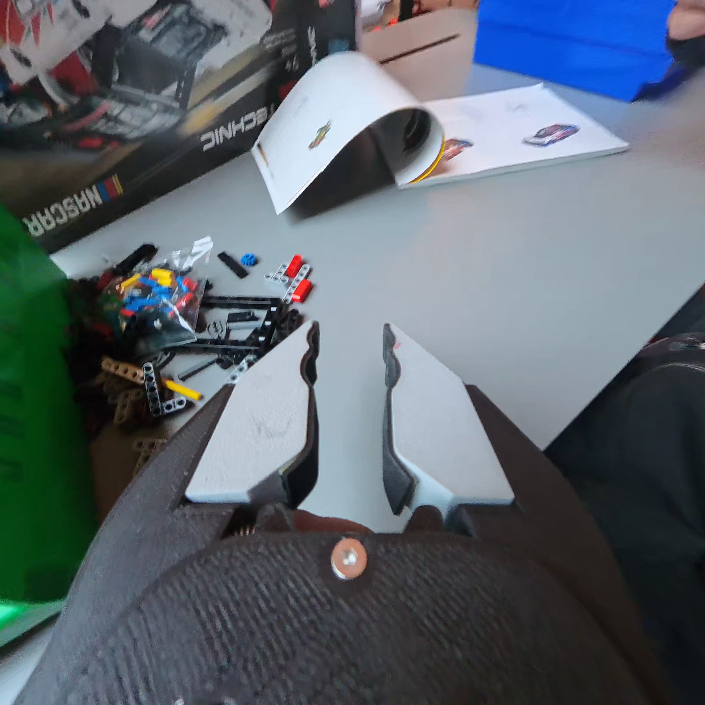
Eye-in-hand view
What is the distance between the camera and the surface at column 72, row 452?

Approximately 0.177 m.

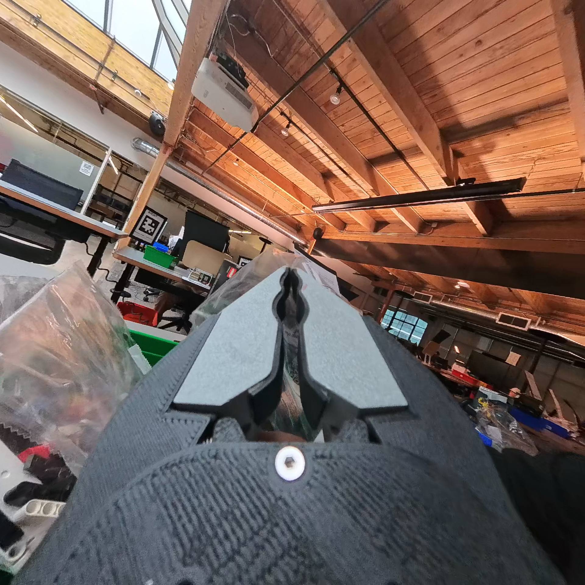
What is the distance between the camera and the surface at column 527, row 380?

Approximately 2.787 m.

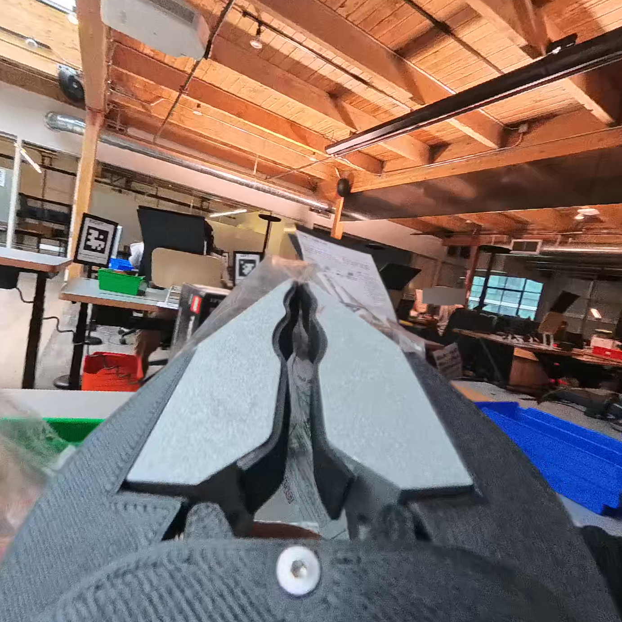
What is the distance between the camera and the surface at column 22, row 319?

Approximately 3.472 m.

